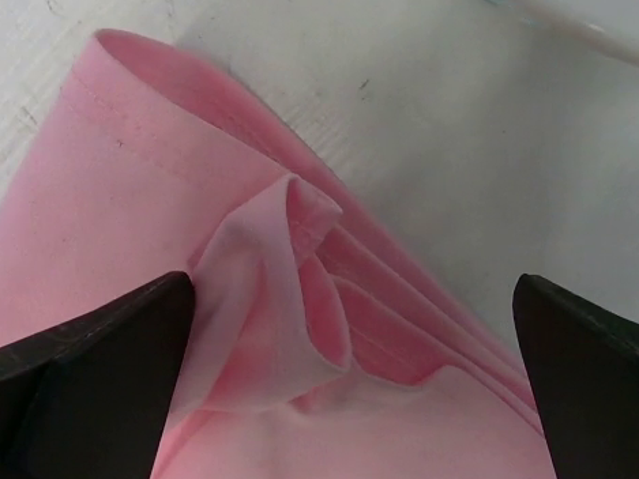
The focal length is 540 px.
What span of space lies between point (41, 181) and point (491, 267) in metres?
0.14

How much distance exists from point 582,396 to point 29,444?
0.310 feet

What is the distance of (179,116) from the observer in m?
0.15

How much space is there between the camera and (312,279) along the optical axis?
6.13 inches

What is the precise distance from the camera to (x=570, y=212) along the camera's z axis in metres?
0.16

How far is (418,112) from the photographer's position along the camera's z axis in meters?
0.16

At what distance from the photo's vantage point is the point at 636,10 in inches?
2.76

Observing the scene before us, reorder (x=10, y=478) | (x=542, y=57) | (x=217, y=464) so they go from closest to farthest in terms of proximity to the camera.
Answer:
(x=10, y=478), (x=542, y=57), (x=217, y=464)

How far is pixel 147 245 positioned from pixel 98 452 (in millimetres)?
72

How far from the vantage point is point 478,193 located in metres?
0.16

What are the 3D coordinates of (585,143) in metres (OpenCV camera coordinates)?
(0.080, -0.029, 0.154)

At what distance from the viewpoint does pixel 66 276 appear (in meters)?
0.17

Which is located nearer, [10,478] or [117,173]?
[10,478]

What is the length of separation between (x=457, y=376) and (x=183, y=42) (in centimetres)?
13.1

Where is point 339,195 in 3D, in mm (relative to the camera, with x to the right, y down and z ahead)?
(6, -13, 160)

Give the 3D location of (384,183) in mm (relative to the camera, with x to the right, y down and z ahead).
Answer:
(20, -17, 161)

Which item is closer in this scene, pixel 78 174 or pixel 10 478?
pixel 10 478

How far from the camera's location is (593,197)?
15.7 centimetres

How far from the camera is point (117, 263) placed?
16.5 centimetres

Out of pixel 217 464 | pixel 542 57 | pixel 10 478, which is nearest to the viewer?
pixel 10 478

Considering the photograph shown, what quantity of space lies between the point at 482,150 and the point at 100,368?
4.59 inches

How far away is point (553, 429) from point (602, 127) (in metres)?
0.09
